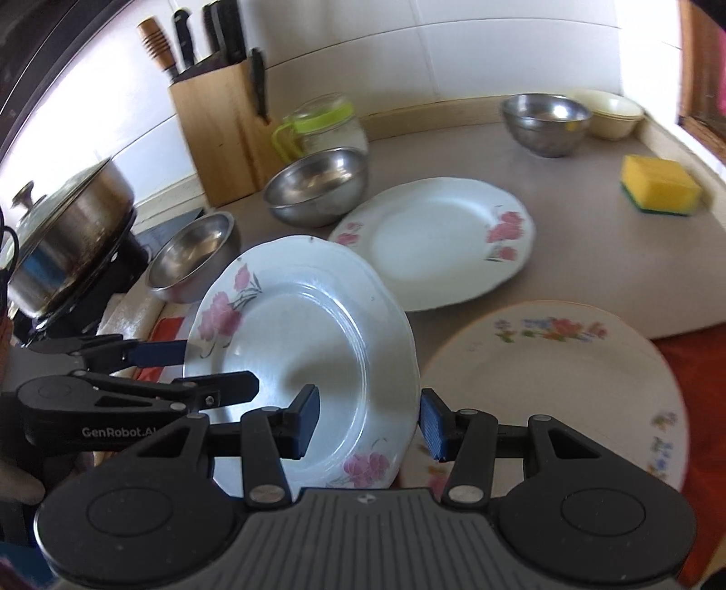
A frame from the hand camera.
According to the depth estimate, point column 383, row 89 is 40.9 centimetres from the camera.
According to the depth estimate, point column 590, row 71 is 32.3 centimetres from the camera.
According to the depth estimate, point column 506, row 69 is 35.9 centimetres from the camera.
